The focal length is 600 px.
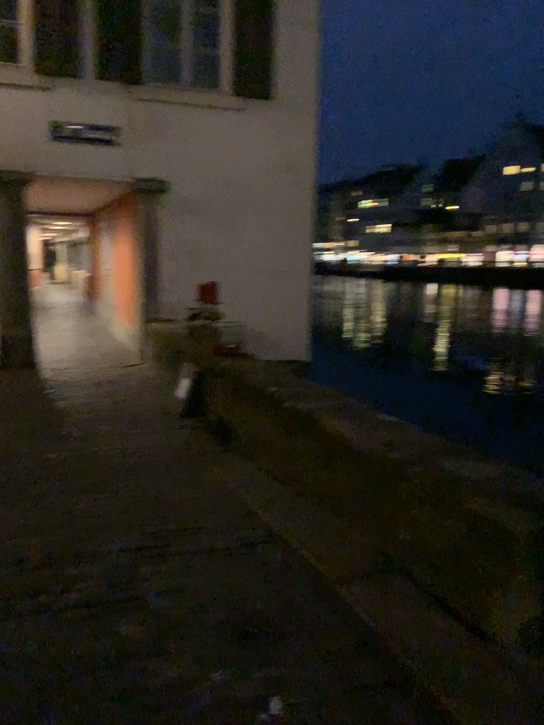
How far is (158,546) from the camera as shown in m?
2.90

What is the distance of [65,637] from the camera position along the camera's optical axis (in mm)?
2131

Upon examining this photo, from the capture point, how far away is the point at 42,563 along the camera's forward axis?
2.66 m

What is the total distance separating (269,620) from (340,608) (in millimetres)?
296

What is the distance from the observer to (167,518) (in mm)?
3238

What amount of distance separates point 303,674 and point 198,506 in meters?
1.49

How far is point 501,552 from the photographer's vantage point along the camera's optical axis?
210 cm

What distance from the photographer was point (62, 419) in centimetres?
497

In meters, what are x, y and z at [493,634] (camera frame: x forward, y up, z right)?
(2.10, -0.98, 0.78)

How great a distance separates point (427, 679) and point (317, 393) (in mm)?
2047

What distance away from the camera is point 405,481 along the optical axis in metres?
2.62

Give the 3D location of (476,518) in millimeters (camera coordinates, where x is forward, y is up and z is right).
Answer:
(2203, -603, 755)

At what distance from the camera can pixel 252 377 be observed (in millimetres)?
4492

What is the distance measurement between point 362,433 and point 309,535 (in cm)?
58

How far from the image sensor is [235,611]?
7.82ft

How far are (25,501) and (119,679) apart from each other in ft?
5.45

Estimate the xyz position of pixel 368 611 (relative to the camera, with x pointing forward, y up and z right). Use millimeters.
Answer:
(2332, -1002, 380)
